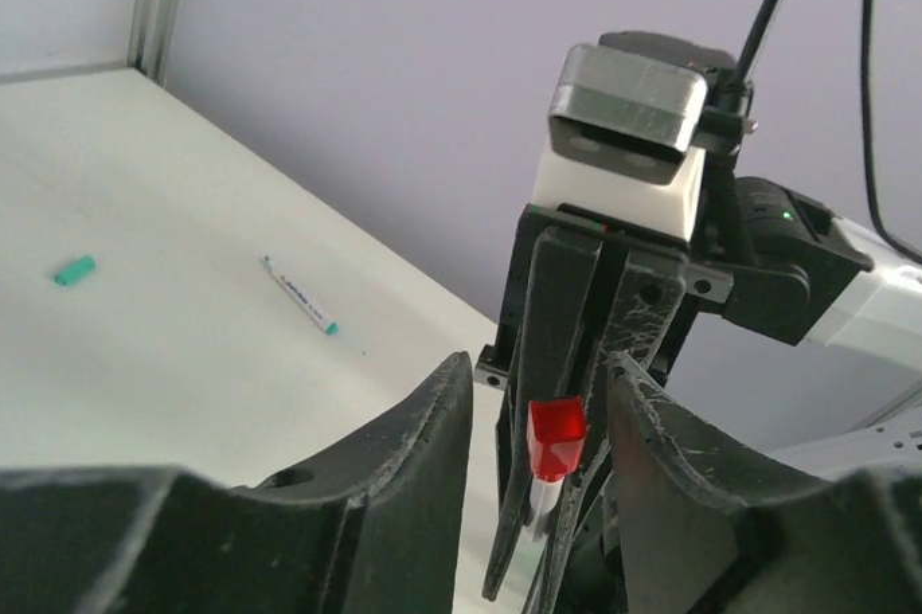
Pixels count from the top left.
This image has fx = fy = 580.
<question>between the teal-ended pen near (81,266) and the red cap which is further from camera</question>
<answer>teal-ended pen</answer>
<question>Check whether the width of the red cap is under 3 cm. Answer yes or no.</question>
<answer>Yes.</answer>
<question>Quick check: how far is the red cap near (557,417) from the teal-ended pen near (81,266), in cm? Number only.</question>
<answer>51.4</answer>
